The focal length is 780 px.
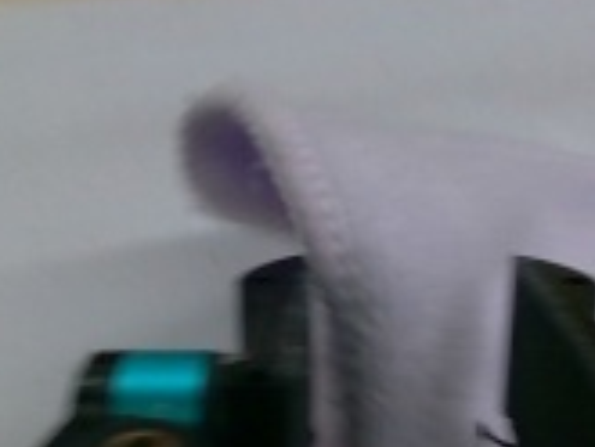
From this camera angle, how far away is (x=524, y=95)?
0.238 metres

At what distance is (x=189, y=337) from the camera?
15.8cm

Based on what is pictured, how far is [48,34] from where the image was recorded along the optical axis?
0.731 feet

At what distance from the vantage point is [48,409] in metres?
0.142

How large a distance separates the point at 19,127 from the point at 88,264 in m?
0.048

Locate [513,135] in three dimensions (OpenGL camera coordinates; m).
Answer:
(0.062, 0.025, -0.223)

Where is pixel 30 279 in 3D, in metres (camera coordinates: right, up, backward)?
(-0.055, -0.012, -0.163)

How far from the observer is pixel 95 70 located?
0.705 feet

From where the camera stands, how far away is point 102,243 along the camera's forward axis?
0.172m

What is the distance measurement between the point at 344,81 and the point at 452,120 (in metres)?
0.033

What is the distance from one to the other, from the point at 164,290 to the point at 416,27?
136 millimetres

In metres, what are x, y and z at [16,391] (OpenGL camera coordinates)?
(-0.052, -0.031, -0.144)

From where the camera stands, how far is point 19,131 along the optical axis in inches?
7.60

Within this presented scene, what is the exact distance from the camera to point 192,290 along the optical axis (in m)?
0.167

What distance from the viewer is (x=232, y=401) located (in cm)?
7.4
